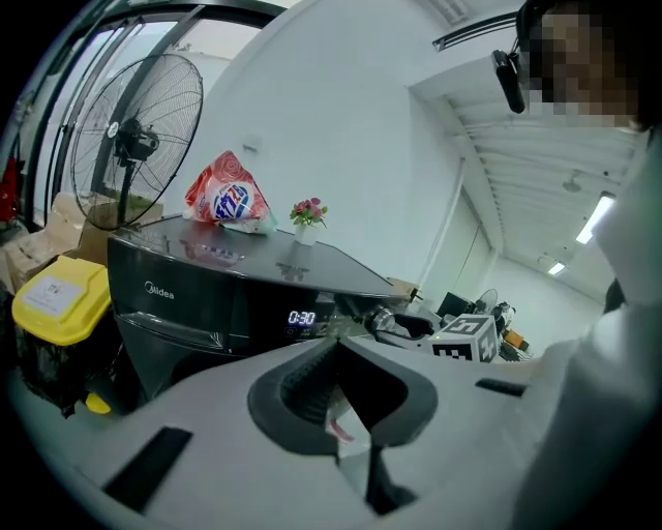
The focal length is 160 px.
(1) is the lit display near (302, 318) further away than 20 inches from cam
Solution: no
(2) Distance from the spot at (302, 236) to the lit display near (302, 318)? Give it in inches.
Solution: about 13.1 inches
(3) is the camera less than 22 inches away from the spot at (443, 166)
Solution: no
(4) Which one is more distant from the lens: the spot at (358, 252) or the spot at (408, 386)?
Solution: the spot at (358, 252)
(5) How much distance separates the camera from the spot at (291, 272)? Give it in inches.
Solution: about 9.5 inches
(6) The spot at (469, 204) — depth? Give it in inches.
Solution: about 83.0 inches
